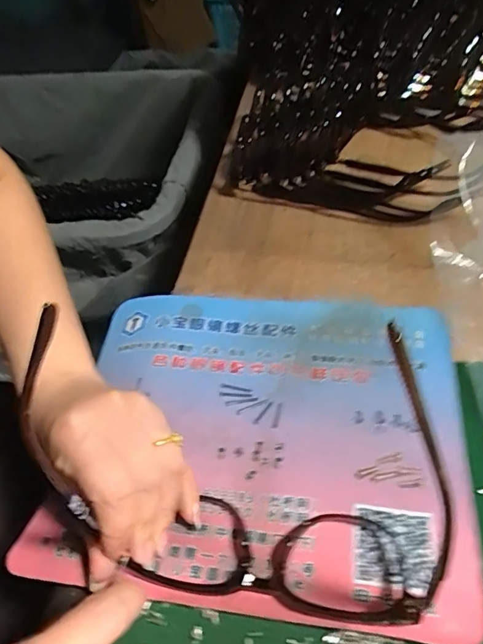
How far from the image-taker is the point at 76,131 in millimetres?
967

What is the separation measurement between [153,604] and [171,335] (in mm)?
168

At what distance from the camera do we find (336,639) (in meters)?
0.210

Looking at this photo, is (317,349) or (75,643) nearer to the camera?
(75,643)

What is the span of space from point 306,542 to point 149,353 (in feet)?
0.527

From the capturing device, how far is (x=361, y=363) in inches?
12.04

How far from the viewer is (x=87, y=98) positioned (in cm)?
93.5

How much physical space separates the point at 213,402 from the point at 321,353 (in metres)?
0.078

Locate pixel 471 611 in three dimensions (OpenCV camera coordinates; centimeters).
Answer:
(10.5, 13.2, 21.1)

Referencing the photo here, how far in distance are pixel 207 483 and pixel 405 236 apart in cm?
24.8

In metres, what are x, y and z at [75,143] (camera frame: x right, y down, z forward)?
(-0.335, -0.359, 0.977)

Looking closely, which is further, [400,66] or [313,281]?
[400,66]

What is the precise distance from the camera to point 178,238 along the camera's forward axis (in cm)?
69.5

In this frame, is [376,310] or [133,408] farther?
[376,310]

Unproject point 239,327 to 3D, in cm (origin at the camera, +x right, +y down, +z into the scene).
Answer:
(-0.1, 0.4, 33.6)

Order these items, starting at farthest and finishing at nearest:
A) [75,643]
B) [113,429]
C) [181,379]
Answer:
1. [181,379]
2. [113,429]
3. [75,643]

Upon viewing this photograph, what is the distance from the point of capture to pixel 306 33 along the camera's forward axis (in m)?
0.537

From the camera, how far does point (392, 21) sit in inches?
19.95

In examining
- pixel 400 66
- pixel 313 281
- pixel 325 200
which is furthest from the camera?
pixel 400 66

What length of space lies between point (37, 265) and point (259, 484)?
21.1 centimetres

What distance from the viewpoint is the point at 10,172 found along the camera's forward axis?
0.353m

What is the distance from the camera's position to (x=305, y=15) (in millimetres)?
537

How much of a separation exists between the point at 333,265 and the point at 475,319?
10.9 centimetres
